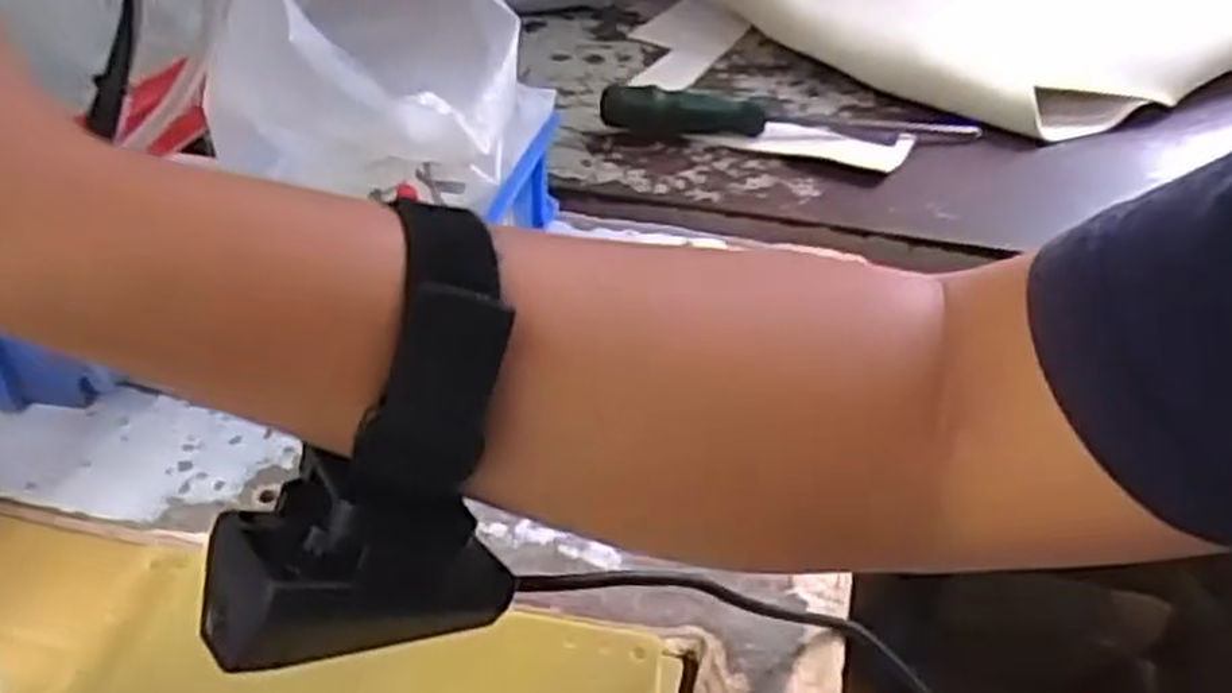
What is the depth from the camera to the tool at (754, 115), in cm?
72.7
